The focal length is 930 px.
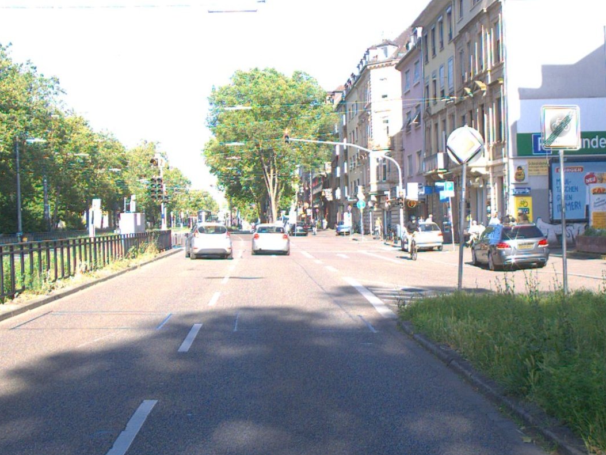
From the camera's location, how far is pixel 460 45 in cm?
5294

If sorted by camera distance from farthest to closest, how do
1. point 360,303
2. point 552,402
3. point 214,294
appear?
point 214,294
point 360,303
point 552,402

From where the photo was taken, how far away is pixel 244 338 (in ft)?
39.7

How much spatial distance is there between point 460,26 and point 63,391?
4758cm

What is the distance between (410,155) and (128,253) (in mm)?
41979

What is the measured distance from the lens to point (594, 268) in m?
28.6

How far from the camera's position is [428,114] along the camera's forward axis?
206 feet

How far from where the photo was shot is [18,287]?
55.1 ft

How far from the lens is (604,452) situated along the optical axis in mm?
5714

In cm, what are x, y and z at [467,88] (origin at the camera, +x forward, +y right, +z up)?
(5048, 888, 719)

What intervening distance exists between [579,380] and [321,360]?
14.2ft

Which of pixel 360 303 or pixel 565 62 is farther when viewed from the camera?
pixel 565 62

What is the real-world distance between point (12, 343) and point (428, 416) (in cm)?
606

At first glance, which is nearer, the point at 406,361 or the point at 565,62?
the point at 406,361

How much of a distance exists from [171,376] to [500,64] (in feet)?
126

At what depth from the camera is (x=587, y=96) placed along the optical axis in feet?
144

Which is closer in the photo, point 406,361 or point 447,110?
point 406,361

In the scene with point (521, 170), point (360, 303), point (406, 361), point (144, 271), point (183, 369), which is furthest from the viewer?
point (521, 170)

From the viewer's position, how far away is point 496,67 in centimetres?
4540

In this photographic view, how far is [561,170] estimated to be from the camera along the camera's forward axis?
43.9 meters

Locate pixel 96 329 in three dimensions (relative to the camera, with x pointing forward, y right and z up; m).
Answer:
(13.01, -2.89, -1.36)

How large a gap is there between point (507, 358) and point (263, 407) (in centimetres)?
242

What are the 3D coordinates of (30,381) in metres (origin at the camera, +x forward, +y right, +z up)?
(8.64, -2.54, -1.36)
